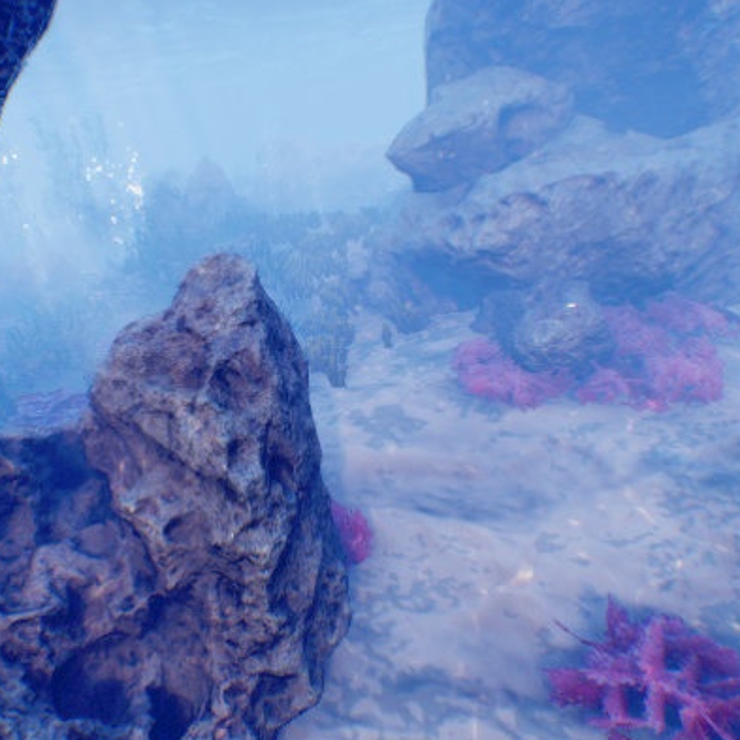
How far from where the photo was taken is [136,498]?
15.7 ft

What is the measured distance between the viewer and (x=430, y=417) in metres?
10.5

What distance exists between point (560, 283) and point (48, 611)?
10.4 m

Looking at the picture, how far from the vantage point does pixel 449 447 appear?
979 centimetres

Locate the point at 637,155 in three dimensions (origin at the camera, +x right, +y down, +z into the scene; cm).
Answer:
(509, -423, 1257)

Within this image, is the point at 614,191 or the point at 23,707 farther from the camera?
the point at 614,191

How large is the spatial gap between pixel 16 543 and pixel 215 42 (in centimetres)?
4496

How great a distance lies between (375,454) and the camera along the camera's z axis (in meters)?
9.44

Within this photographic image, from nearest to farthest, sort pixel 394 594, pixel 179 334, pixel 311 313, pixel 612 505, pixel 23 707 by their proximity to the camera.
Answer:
pixel 23 707
pixel 179 334
pixel 394 594
pixel 612 505
pixel 311 313

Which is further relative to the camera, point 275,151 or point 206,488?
point 275,151

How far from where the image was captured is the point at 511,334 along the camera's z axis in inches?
460

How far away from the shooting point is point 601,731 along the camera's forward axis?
5891 millimetres

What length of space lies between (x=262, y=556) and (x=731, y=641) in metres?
4.98

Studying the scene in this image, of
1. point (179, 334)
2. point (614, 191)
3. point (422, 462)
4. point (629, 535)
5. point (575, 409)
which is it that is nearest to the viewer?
point (179, 334)

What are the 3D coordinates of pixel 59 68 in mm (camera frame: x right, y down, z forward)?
(-22877, -22225, 40447)

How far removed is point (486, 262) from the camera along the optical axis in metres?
12.2

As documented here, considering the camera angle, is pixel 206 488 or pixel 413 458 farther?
pixel 413 458

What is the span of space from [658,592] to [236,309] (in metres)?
5.67

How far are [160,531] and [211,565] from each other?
518 millimetres

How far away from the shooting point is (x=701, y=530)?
27.1ft

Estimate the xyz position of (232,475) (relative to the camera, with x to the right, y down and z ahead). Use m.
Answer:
(-1.10, 0.82, 4.65)

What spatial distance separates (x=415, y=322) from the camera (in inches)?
556

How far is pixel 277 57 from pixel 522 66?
150ft
